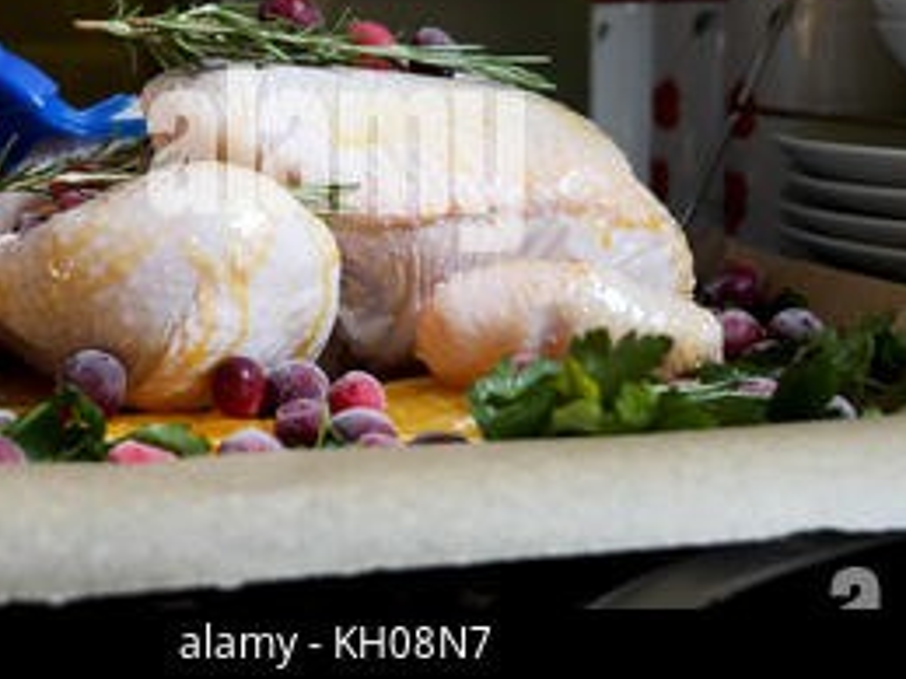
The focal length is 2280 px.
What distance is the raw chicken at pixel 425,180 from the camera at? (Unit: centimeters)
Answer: 78.8 centimeters
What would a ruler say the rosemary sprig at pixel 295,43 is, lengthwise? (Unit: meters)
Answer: 0.176 meters
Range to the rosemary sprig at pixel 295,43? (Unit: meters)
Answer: 0.838 meters
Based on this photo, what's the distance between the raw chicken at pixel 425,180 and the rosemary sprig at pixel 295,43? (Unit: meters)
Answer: 0.084 meters
